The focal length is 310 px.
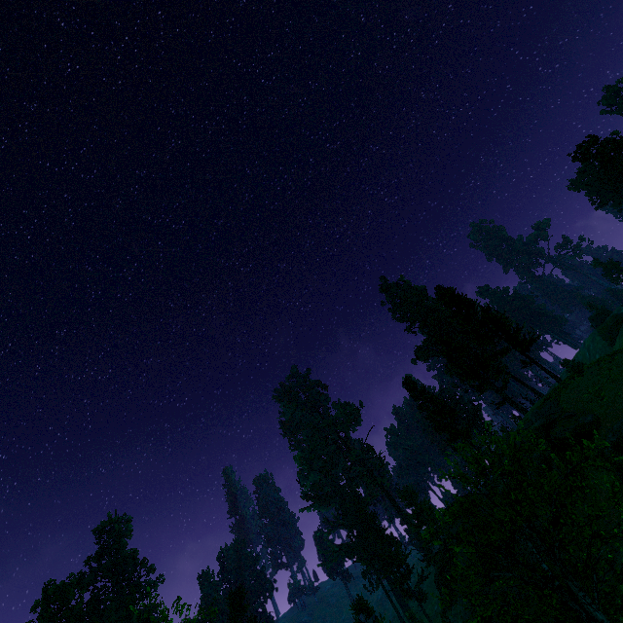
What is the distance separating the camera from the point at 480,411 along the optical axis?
67.1 meters

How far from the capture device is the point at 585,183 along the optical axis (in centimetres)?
7019

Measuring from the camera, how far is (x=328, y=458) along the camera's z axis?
76062mm

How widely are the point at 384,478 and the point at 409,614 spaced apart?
2421 cm

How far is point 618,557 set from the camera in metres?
18.5

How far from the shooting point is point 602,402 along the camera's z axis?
895 inches

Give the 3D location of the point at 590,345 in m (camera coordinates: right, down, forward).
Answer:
(62.90, 7.57, 70.25)

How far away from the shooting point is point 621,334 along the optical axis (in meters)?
56.6

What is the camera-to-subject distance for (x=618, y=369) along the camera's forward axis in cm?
2338

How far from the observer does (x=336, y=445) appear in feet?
258

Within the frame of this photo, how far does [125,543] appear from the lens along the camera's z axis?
246 feet

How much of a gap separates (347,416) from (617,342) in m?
54.9

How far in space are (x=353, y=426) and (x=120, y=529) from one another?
61575 millimetres

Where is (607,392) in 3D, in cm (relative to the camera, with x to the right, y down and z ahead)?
(2178, 597, 2289)

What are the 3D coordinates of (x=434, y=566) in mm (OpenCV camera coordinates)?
(23941, 49491, 60562)
